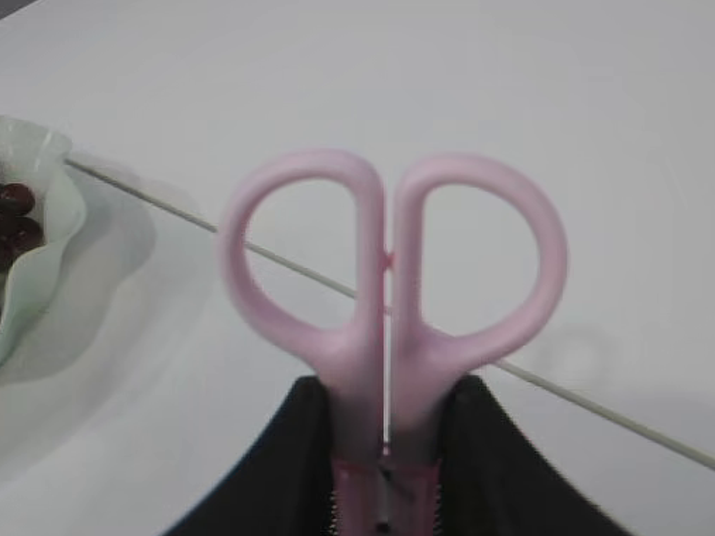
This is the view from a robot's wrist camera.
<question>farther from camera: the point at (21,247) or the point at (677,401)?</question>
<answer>the point at (21,247)</answer>
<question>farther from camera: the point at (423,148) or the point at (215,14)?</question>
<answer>the point at (215,14)</answer>
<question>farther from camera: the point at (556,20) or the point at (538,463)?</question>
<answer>the point at (556,20)</answer>
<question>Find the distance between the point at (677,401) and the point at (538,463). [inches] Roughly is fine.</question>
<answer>about 9 inches</answer>
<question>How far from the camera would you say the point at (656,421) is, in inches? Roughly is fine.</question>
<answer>about 11 inches</answer>
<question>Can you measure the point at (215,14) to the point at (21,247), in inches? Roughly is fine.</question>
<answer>about 12 inches</answer>
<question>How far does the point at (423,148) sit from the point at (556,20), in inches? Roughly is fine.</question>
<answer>about 7 inches</answer>
